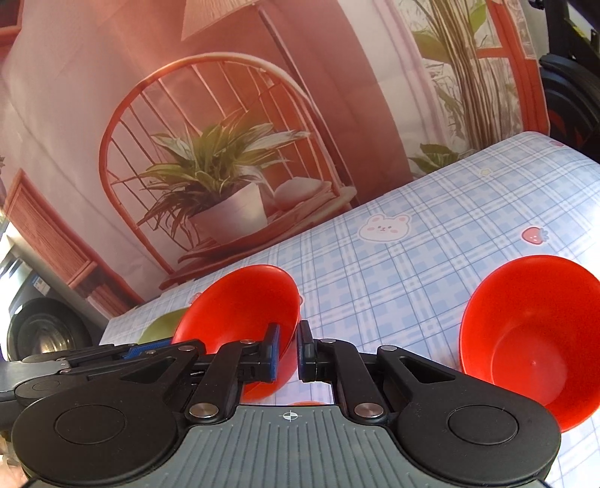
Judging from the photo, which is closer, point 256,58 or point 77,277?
point 256,58

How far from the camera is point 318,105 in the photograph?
382 millimetres

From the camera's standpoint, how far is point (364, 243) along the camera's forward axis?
12.39 inches

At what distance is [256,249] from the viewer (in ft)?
1.75

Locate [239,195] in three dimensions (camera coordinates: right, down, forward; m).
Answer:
(-0.085, -0.116, 0.469)

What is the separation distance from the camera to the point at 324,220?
515mm

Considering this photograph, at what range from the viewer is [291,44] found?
0.31 m

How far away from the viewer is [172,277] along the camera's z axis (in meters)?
0.59

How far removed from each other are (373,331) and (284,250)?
0.19m

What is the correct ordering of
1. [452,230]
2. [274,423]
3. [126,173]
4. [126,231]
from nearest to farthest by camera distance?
[274,423]
[452,230]
[126,173]
[126,231]

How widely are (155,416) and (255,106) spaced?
42.3 cm

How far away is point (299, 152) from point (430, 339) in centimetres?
35.2

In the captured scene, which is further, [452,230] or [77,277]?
[77,277]

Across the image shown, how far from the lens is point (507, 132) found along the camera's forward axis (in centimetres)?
37.5

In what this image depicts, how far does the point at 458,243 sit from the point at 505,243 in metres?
0.05

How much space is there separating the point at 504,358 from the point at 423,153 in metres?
0.40

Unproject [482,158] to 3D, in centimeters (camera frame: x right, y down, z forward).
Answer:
(27.2, -14.6, 30.4)

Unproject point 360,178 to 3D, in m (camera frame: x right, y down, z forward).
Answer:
(0.129, -0.150, 0.476)

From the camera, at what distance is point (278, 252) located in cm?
39.6

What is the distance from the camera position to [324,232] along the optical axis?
376 mm

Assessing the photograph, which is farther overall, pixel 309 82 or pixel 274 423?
pixel 309 82

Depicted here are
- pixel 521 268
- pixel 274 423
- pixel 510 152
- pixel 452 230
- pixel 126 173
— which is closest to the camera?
pixel 274 423

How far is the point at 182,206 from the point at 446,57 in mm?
533
